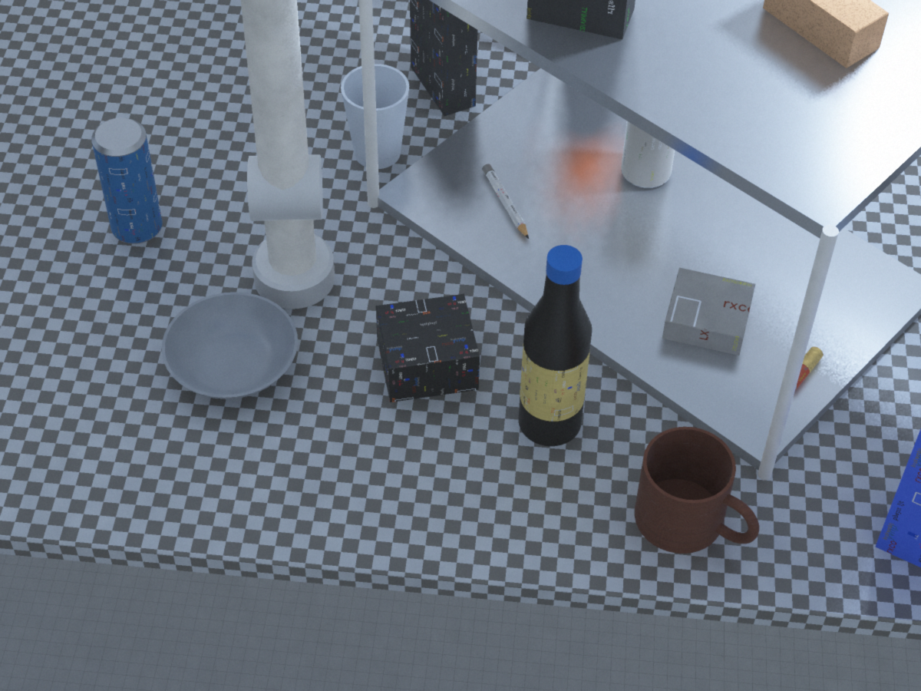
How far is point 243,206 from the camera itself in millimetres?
1758

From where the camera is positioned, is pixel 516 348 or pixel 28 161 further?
pixel 28 161

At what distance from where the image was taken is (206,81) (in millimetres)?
1878

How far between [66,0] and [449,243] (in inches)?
23.55

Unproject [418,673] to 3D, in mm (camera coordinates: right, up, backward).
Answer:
(-58, -456, -2324)

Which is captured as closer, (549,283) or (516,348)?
(549,283)

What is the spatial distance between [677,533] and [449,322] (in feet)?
0.98

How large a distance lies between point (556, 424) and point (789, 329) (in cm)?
27.0

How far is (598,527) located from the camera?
1.51 metres

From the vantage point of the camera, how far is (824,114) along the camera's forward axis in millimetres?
1375

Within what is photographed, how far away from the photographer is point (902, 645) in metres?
2.36

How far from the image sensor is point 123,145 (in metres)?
1.62

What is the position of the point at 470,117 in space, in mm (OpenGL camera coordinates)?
(11, 251, -1847)

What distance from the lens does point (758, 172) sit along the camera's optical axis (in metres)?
1.33

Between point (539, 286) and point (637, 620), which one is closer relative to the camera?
point (539, 286)

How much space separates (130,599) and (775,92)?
1.37 m

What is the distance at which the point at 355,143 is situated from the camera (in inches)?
69.85

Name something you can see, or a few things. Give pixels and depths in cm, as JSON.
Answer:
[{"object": "box", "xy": [427, 348], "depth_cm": 157.3}, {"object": "pencil", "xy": [505, 199], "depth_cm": 173.6}]
